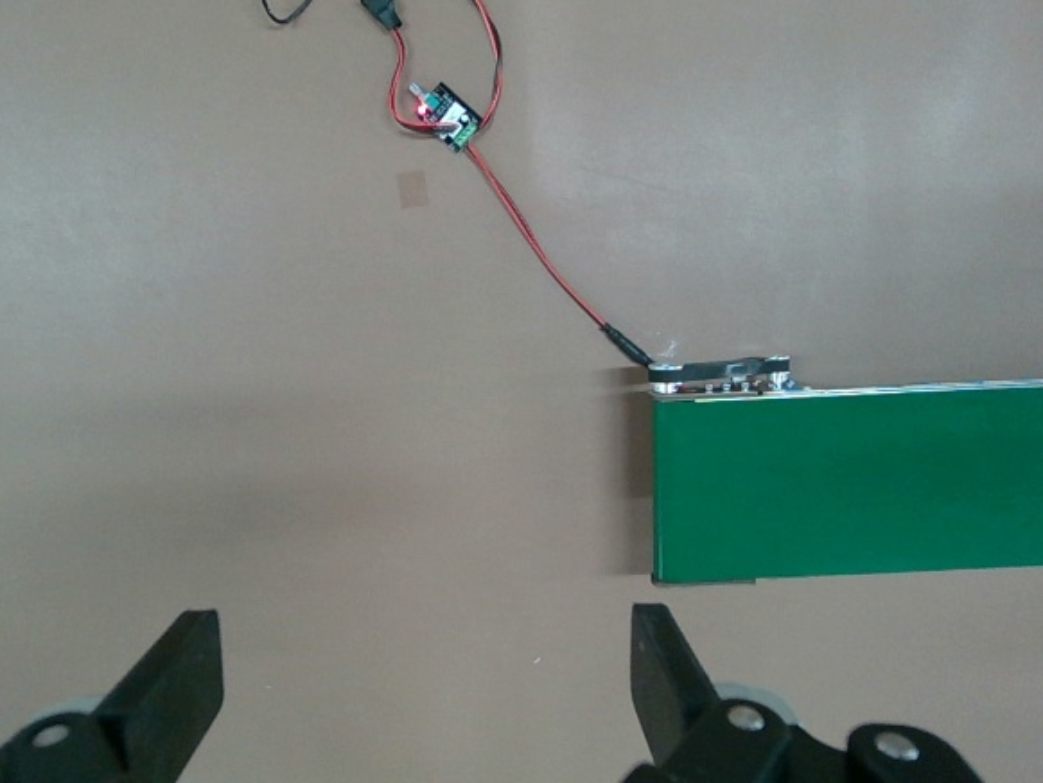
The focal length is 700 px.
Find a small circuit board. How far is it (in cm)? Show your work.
Location: (438, 108)
Edge pixels: (412, 84), (472, 139)
Apparent size = sqrt((472 - 412)^2 + (139 - 84)^2) = 81 px
True size ≈ 6.7 cm
Depth = focal length * true size / apparent size = 700 * 6.7 / 81 = 57.9 cm
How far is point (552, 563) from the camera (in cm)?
62.8
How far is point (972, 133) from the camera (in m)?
0.581
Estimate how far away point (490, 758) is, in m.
0.654
